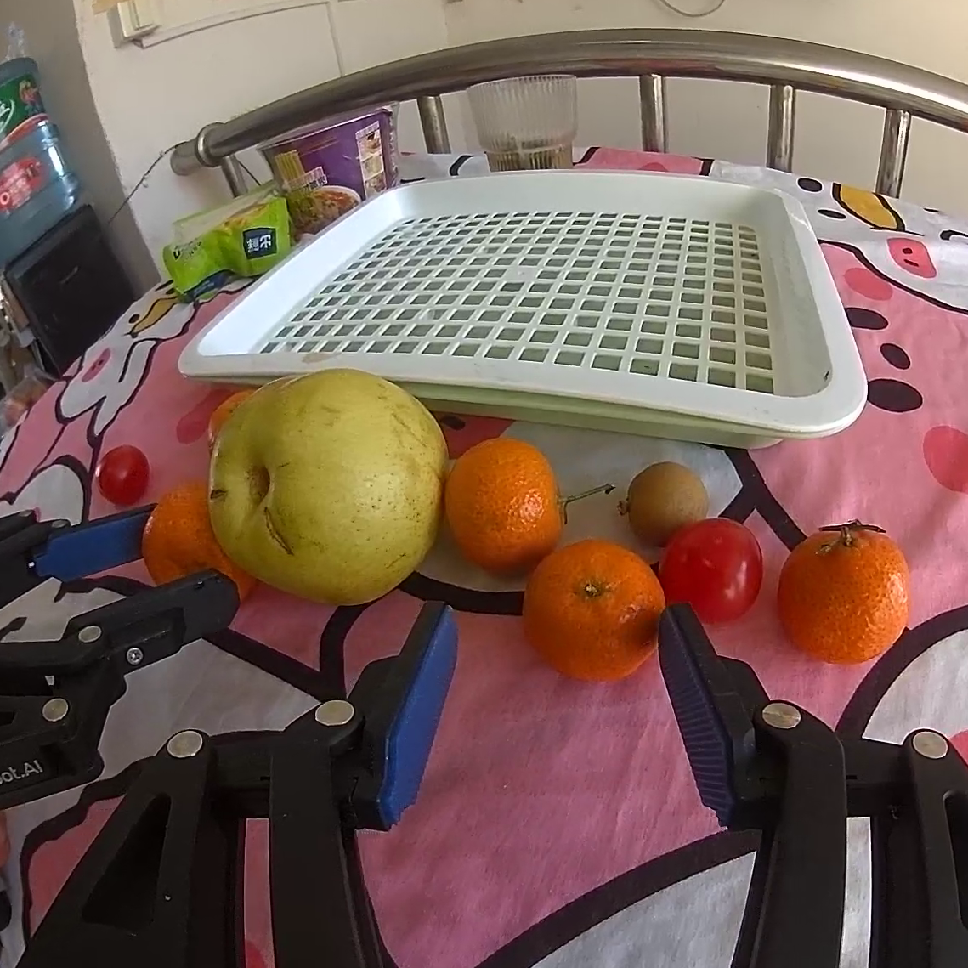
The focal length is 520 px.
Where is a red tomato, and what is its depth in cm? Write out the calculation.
Position in the image: (714, 558)
Edge pixels: (710, 519), (710, 622)
Size in pixels = 622 − 519 = 103 px
True size ≈ 2.8 cm
Depth = focal length × true size ÷ size in pixels = 520 × 2.8 ÷ 103 = 14.1 cm
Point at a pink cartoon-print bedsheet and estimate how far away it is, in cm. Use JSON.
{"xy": [557, 869], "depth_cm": 10.2}
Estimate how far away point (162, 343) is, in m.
0.301
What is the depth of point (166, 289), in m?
0.387
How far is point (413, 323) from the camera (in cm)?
24.7
